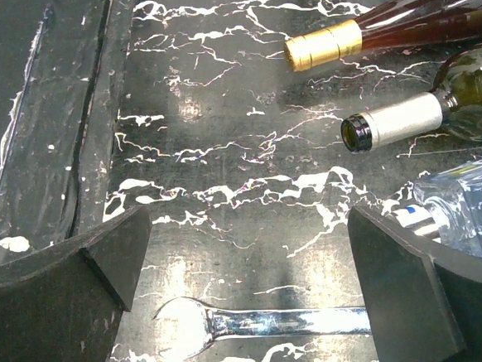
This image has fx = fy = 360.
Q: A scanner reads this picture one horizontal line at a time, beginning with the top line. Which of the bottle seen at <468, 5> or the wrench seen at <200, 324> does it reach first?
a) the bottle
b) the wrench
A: a)
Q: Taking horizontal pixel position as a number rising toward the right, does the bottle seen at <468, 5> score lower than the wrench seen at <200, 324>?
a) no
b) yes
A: a)
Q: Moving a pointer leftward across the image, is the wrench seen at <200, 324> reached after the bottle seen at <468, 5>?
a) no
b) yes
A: b)
